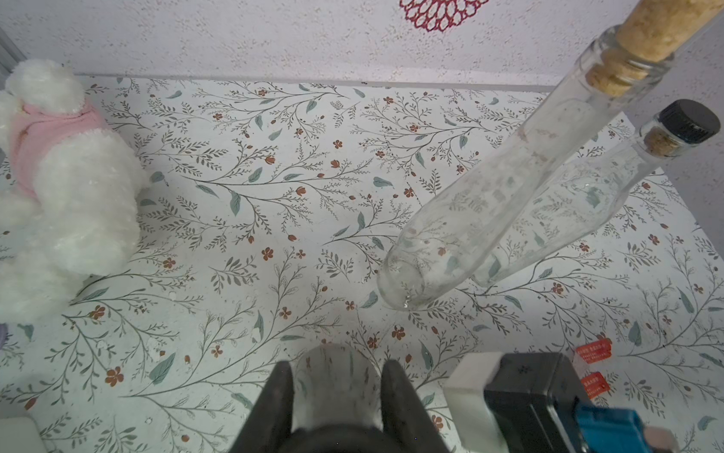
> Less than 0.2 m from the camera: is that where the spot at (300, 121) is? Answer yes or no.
No.
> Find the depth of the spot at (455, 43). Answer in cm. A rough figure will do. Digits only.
56
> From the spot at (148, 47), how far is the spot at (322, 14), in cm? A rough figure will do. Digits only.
31
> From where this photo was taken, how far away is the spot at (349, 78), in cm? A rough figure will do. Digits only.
57
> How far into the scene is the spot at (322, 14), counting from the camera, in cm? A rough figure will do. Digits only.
47
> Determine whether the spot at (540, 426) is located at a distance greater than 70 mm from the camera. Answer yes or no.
Yes.
